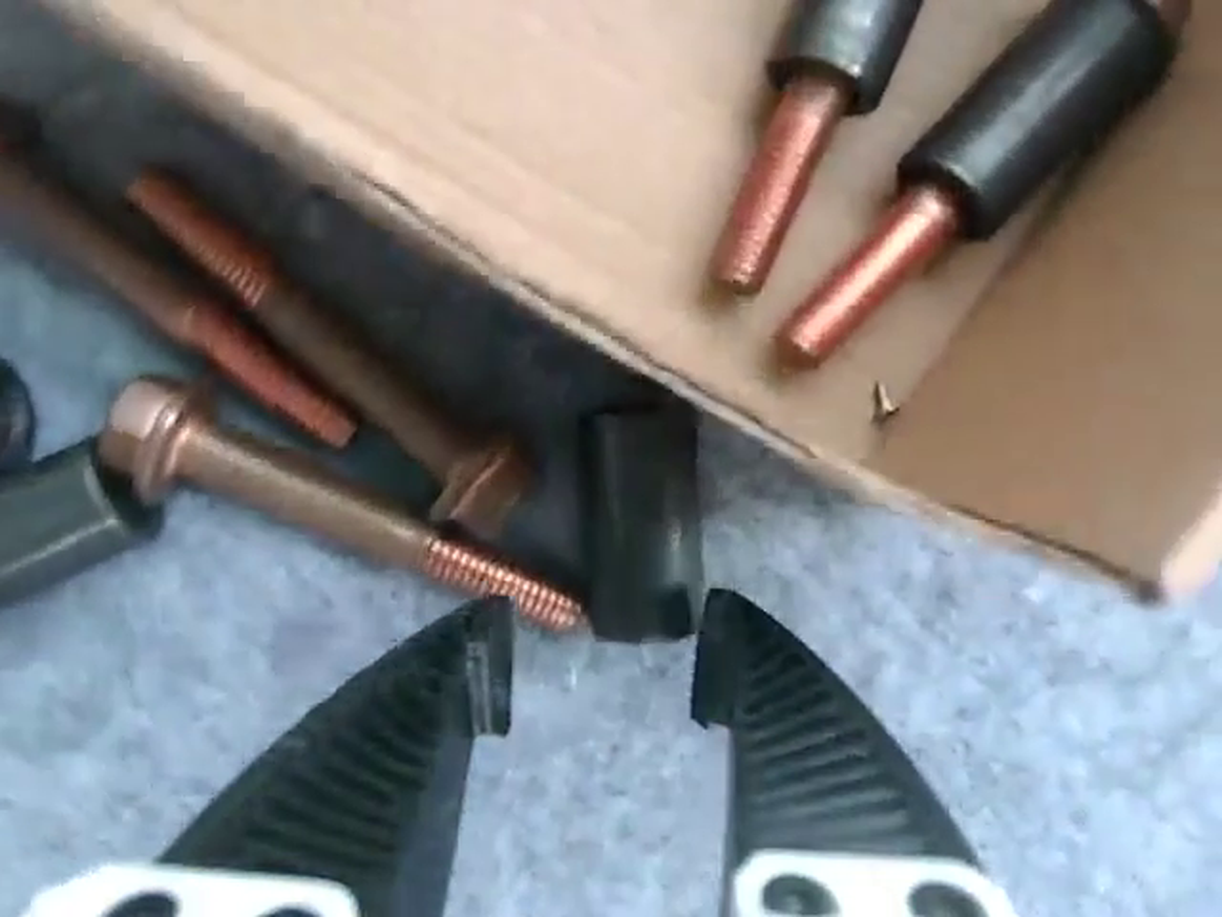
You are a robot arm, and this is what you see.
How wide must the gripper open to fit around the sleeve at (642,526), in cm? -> Close to 1.8 centimeters.
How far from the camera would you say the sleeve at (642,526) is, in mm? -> Looks like 126 millimeters.
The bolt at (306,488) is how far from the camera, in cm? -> About 13.0 centimeters from the camera.
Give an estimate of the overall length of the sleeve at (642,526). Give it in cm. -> Roughly 3.4 centimeters.
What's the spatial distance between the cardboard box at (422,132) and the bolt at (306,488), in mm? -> The distance is about 57 millimeters.
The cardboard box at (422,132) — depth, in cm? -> About 13.3 centimeters.
